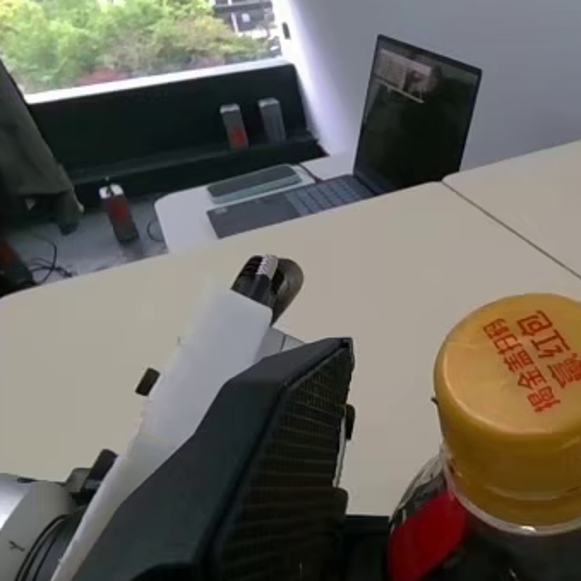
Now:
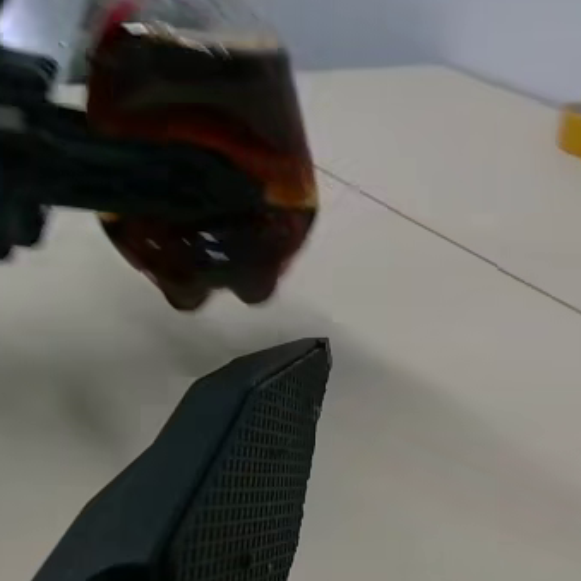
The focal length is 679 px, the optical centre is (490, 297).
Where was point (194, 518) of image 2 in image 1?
on the gripper
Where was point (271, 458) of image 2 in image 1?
on the gripper
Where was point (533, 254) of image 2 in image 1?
out of view
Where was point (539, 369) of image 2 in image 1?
out of view
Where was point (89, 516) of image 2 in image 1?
on the gripper
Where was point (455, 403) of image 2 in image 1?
out of view
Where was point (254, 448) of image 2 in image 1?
on the gripper
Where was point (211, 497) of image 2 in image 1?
on the gripper
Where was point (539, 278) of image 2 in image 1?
out of view
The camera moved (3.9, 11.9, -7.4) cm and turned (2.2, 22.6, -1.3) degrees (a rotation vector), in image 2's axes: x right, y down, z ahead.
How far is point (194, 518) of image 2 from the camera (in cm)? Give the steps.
Same point in image 1: it moves with the camera, so can't triangulate
Depth ~ 6.1 cm
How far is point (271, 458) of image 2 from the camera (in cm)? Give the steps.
Same point in image 1: it moves with the camera, so can't triangulate
Depth ~ 7.9 cm
